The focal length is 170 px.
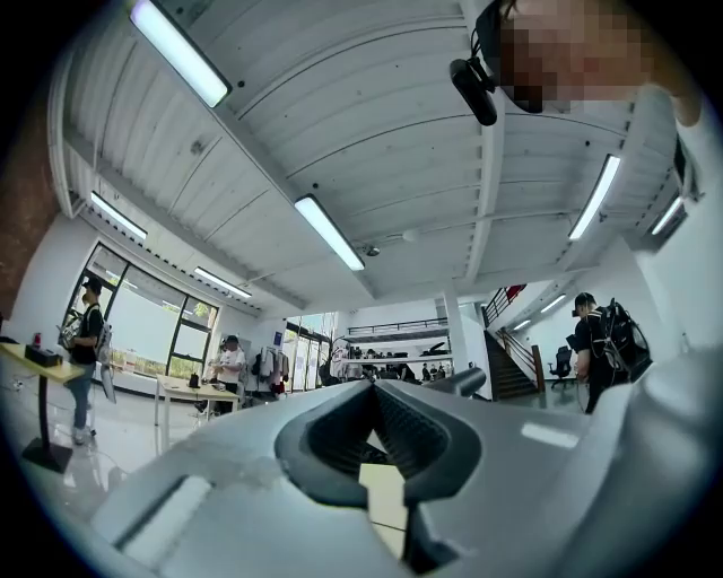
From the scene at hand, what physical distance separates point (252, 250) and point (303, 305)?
162.7 cm

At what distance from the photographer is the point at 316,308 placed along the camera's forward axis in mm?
3276

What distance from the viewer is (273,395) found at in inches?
135.33

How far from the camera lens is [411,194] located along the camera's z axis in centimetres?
132.9

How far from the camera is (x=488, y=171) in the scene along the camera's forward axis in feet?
3.122

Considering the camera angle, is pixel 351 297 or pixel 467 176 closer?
pixel 467 176

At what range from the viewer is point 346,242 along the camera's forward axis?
1.498m

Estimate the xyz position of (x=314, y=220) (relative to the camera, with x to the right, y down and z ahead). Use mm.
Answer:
(-390, -568, 1254)

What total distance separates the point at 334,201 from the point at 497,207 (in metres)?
1.571

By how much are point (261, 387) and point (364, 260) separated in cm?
368.4

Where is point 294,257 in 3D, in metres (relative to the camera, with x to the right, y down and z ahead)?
(-0.936, -0.466, 2.161)

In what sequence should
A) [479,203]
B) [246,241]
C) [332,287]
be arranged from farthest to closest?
[332,287] > [246,241] > [479,203]

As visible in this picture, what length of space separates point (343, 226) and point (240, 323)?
321.6cm

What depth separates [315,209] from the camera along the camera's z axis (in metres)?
1.159

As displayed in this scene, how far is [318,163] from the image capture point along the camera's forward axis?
1.087 metres

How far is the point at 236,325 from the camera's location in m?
3.122

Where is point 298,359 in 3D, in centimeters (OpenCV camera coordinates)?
(-173.1, 177.6, 418.0)

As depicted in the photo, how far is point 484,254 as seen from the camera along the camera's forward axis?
196.9cm

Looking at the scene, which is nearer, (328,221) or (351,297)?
(328,221)

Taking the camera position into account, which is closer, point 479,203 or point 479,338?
point 479,203

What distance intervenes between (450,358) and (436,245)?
4.536 feet

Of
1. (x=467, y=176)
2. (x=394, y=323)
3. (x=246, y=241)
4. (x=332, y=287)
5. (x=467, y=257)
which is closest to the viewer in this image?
(x=467, y=176)

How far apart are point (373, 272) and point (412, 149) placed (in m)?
1.654
